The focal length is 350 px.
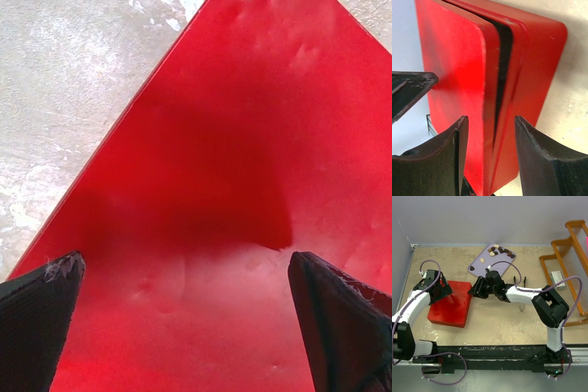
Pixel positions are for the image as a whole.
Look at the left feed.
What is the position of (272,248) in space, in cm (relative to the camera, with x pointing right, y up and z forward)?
(3.8, -2.6, 17.4)

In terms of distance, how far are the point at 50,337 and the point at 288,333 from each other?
122 mm

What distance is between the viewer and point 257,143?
160 mm

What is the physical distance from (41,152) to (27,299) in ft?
0.394

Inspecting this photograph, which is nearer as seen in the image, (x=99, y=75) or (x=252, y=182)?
(x=252, y=182)

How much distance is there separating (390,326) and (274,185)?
0.323ft

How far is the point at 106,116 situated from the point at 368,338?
0.171m

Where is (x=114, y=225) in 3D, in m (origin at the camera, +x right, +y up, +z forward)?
(-0.039, -0.014, 0.171)

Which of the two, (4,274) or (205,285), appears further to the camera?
(4,274)

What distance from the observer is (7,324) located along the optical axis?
9.5 centimetres

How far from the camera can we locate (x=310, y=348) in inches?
5.14

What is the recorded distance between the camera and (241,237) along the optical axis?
172 mm

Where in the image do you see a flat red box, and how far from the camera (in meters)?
(317,147), 0.160 meters

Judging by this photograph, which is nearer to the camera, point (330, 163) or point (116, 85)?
point (330, 163)

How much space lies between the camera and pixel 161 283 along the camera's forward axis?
0.587ft

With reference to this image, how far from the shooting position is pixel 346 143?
6.29 inches

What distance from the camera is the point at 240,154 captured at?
16.1 cm

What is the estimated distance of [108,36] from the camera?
191 mm
